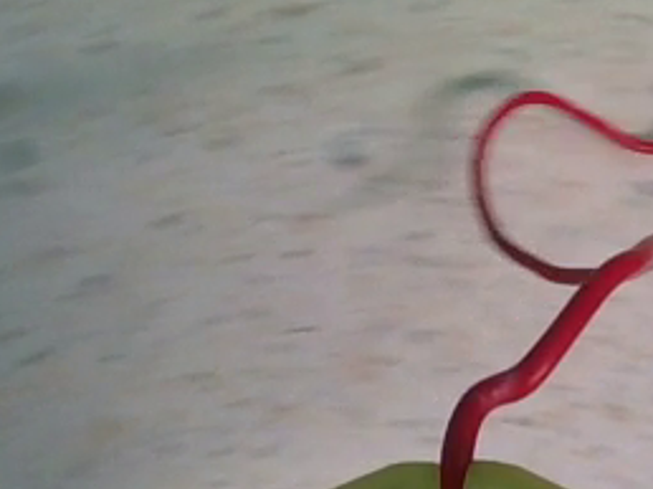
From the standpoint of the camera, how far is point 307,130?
0.204 meters

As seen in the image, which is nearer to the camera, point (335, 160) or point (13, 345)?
point (13, 345)

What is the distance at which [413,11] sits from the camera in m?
0.216

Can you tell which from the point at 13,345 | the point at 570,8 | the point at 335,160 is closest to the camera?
the point at 13,345

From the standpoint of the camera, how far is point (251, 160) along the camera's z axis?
7.87 inches

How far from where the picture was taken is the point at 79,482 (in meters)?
0.180

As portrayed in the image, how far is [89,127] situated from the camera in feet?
0.634

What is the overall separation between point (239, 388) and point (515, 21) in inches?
4.07

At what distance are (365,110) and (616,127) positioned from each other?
61 millimetres

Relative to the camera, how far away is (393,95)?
0.210 meters

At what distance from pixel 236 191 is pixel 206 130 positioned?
14mm

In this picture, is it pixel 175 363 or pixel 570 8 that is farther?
pixel 570 8

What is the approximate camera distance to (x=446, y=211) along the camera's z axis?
0.682 ft

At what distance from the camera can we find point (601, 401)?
0.680ft

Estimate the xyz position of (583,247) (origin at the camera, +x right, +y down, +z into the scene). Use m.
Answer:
(0.057, 0.001, 0.214)

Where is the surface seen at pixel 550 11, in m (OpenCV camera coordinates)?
(0.053, -0.055, 0.225)

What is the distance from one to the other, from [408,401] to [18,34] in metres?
0.104
